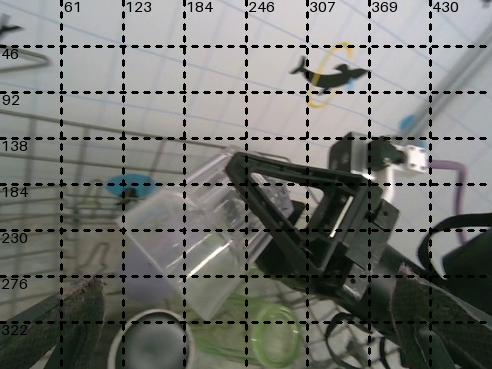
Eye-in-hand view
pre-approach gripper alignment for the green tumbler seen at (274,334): right: 2.8 cm, down: 20.2 cm
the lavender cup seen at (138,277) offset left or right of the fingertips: left: 12.9 cm
